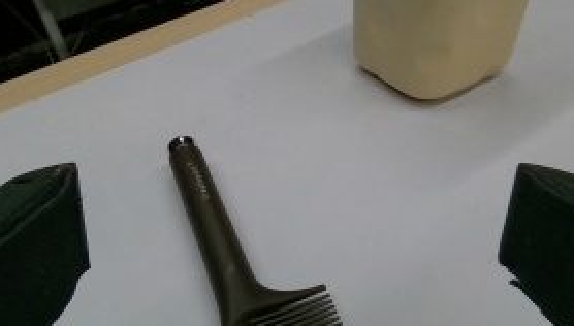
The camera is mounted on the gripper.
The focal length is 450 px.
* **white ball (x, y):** not found
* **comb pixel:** (x=240, y=273)
